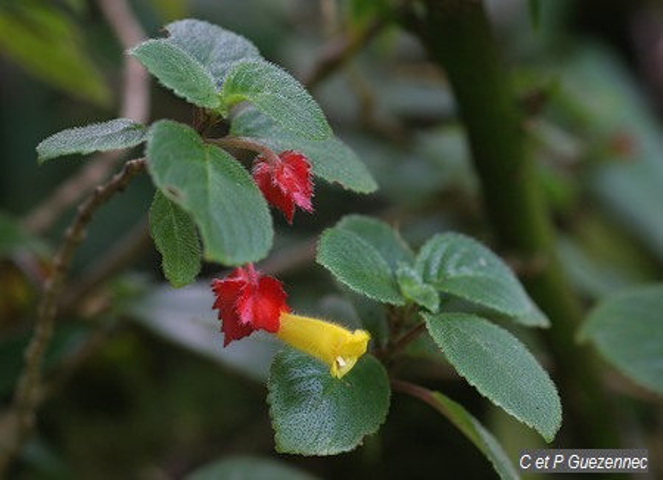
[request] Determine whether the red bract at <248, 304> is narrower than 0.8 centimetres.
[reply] No
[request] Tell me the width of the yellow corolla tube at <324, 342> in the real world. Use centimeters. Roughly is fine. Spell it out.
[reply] One centimetre
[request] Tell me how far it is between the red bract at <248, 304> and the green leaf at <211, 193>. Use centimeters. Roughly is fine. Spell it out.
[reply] Five centimetres
